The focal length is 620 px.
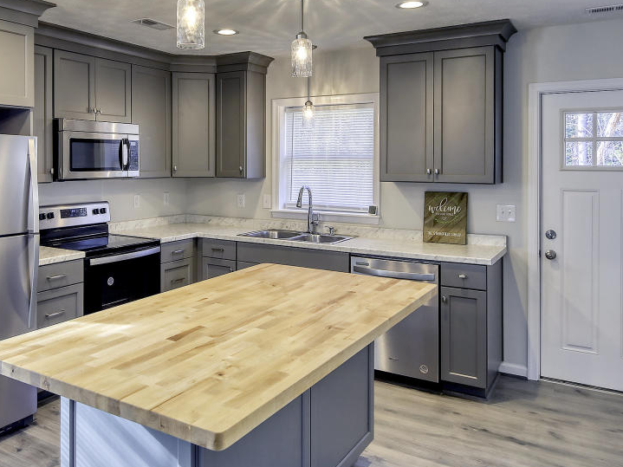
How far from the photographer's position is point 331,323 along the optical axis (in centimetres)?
210

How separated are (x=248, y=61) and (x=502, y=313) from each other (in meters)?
2.63

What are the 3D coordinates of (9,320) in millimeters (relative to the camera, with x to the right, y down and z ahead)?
(-1550, 442, 3036)

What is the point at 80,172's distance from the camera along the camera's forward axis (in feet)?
13.1

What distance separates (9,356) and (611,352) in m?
3.72

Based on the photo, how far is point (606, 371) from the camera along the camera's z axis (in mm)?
4150

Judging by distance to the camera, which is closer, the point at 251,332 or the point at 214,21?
the point at 251,332

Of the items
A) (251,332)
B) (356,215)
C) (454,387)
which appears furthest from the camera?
(356,215)

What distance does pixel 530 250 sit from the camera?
14.1 feet

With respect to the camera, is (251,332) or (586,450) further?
(586,450)

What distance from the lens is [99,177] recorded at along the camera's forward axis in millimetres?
4129

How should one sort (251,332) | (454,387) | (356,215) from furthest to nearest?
(356,215), (454,387), (251,332)

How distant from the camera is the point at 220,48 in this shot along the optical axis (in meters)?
4.74

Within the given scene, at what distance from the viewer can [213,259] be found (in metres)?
4.75

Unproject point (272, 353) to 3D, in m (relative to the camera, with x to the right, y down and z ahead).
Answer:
(-0.11, 0.34, 1.76)

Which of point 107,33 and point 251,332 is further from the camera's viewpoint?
point 107,33

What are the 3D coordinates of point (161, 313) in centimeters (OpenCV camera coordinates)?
(-54, 29, 219)

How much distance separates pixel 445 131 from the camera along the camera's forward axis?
167 inches

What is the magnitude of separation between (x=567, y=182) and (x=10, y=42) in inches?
134

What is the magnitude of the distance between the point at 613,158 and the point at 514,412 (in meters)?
1.67

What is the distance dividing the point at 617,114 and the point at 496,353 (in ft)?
5.35

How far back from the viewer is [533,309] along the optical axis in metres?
4.29

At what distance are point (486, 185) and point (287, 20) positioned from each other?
172cm
